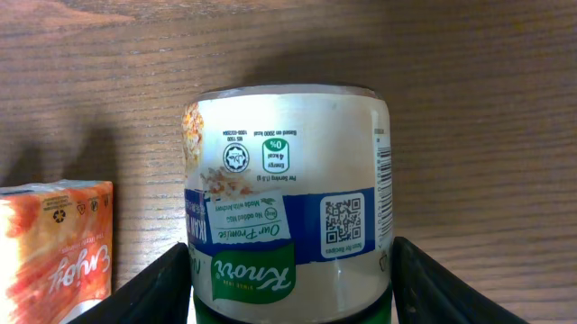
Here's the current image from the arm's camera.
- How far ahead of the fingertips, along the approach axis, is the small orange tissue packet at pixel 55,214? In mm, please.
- 13 millimeters
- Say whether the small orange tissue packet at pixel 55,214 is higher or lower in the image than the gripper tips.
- Higher
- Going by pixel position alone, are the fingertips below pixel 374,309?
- No
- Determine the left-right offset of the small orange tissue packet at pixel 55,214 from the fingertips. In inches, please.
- Left by 3.2 inches
